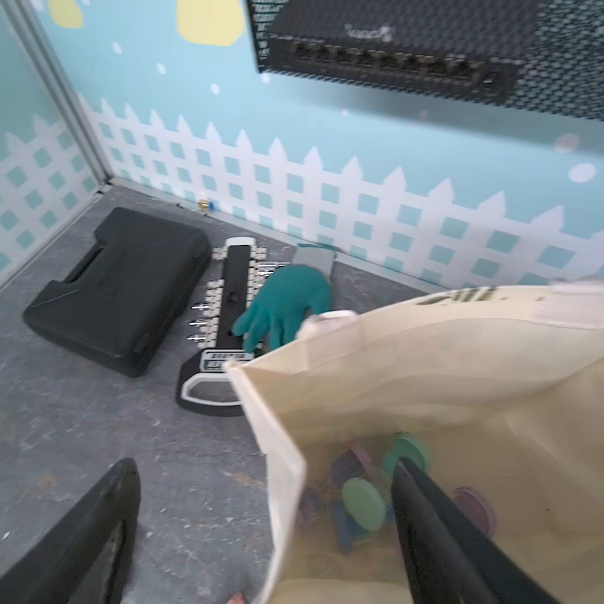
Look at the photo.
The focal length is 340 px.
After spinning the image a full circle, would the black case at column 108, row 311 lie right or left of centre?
left
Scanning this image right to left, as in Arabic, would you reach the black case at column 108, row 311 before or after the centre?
after
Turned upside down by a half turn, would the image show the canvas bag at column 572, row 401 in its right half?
no
